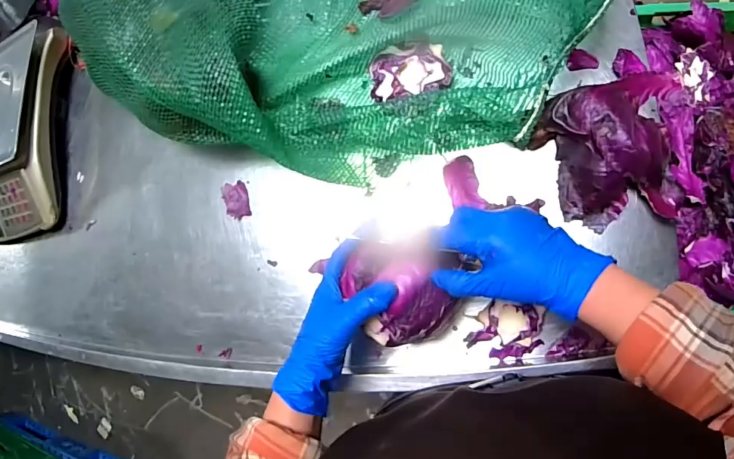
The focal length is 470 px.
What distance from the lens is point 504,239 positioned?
344mm

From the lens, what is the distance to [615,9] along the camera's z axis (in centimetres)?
46.7

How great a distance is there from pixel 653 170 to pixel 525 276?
0.22 metres

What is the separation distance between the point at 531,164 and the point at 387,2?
272mm

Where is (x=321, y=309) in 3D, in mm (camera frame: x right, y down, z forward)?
(-41, 72, 415)

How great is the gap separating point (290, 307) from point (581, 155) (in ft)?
1.22

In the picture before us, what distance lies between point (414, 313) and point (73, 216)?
1.878 ft

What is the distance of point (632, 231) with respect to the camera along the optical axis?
451 millimetres

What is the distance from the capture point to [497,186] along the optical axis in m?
0.48

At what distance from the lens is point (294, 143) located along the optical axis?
1.574 ft

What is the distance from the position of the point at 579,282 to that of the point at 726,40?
69.2 centimetres

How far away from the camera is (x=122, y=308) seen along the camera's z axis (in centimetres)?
60.3

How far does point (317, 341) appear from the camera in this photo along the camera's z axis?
403 mm

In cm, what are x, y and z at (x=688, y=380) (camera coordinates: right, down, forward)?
(22.2, 11.5, 26.1)

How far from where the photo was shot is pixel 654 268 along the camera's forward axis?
439 millimetres

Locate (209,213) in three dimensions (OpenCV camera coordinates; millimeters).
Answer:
(-201, -17, 569)

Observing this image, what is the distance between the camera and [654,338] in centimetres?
28.2
